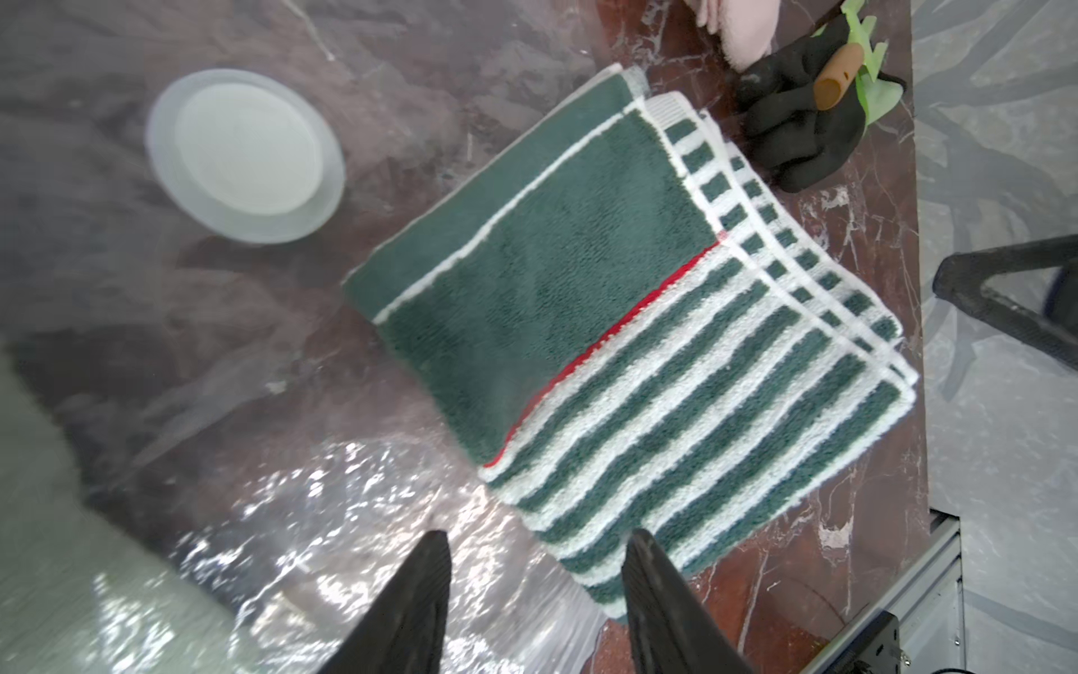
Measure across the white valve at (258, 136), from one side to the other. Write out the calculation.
Real size ≈ 5.4 cm
Edge pixels: (196, 221), (293, 90)
Size in the image = √((293 - 196)² + (221 - 90)²) = 163 px
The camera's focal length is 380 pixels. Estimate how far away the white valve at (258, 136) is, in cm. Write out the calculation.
Distance from the camera = focal length · real size / size in the image = 380 · 5.4 / 163 = 12.6 cm
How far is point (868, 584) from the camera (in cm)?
37.7
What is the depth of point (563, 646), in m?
0.203
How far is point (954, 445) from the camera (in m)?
0.489
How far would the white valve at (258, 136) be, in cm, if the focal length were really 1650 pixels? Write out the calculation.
Distance from the camera = focal length · real size / size in the image = 1650 · 5.4 / 163 = 54.7 cm
